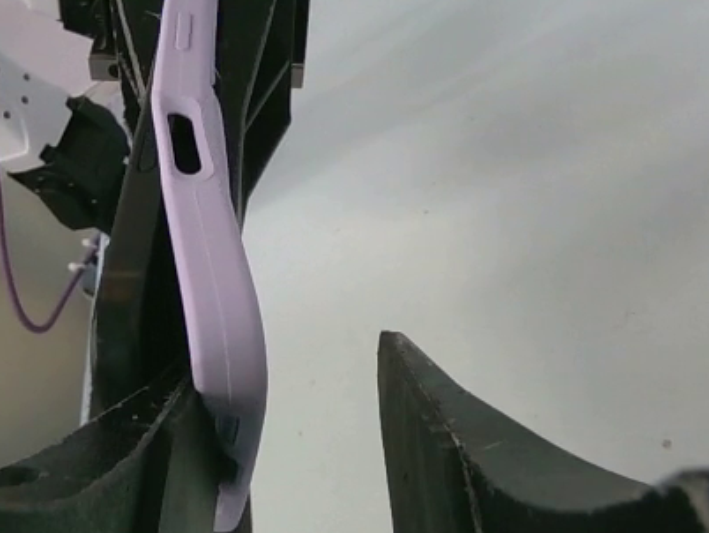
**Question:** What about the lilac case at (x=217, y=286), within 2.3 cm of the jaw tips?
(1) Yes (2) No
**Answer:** (2)

